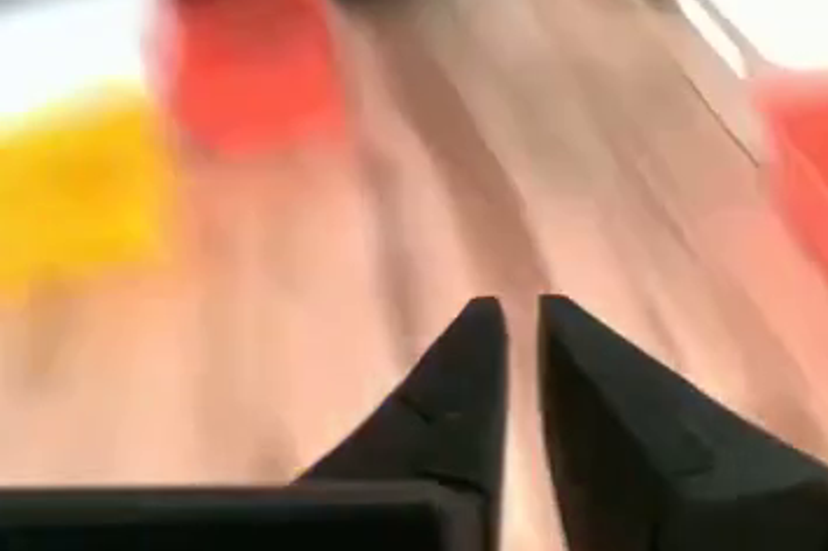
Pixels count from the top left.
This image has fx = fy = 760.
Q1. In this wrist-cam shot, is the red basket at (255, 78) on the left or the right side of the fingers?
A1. left

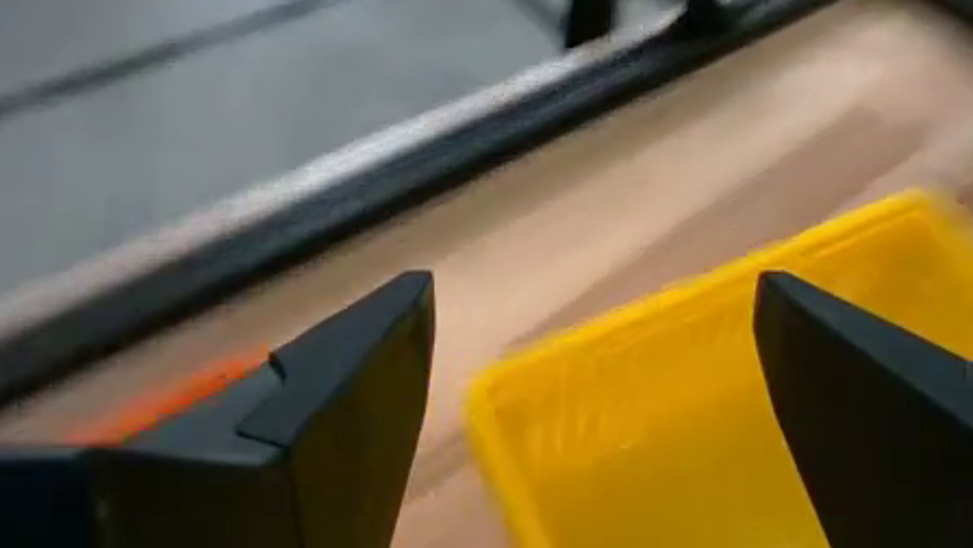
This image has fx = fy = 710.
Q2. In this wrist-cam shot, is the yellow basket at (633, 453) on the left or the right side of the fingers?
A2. right

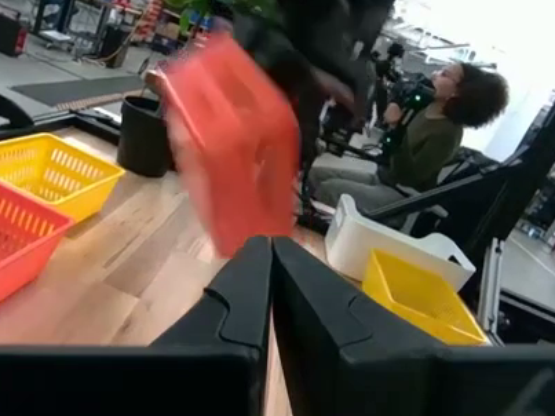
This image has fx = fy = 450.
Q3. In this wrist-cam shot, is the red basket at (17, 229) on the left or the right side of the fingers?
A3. left

